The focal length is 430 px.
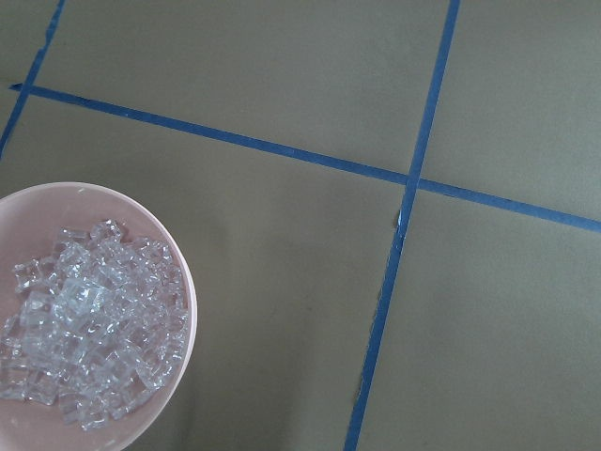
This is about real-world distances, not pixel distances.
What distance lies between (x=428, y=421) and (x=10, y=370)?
34.9cm

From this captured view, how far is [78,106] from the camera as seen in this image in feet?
1.446

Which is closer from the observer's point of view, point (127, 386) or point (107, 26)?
point (127, 386)

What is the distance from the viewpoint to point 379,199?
408 millimetres

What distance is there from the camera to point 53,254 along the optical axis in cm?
37.2

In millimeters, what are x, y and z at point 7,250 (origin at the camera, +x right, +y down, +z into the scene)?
(-246, 22, 362)

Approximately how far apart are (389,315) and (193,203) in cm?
20.9

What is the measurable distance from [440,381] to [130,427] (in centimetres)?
25.4

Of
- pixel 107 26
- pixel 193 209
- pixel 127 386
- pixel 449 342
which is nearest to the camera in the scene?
pixel 127 386

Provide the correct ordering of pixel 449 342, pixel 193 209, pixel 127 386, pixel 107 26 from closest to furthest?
pixel 127 386 → pixel 449 342 → pixel 193 209 → pixel 107 26

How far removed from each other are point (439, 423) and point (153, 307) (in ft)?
0.855

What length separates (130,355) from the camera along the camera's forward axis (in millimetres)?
354

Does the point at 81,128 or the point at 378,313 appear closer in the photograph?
the point at 378,313

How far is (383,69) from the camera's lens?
17.10 inches

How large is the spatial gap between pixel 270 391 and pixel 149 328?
11.7 cm

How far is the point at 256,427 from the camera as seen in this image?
37.4 cm

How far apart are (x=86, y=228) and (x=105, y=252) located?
3.1cm

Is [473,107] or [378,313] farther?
[473,107]

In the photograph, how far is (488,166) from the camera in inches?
16.14

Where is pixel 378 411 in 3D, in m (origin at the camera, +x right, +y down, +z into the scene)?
(0.066, 0.160, 0.372)

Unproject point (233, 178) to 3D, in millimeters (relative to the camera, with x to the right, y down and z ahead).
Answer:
(-66, -44, 419)

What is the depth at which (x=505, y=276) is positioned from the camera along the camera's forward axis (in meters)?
0.389

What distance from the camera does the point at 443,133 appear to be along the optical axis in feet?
1.372
